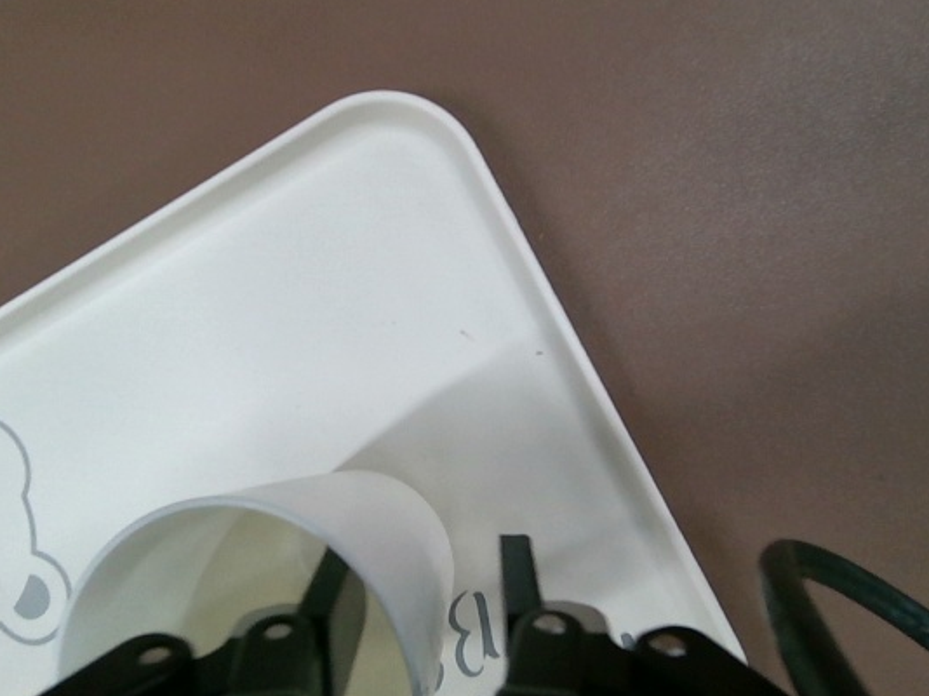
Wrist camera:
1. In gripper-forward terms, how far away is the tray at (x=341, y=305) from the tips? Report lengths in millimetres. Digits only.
55
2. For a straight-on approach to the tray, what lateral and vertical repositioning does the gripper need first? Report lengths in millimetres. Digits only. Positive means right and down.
[-29, -60]
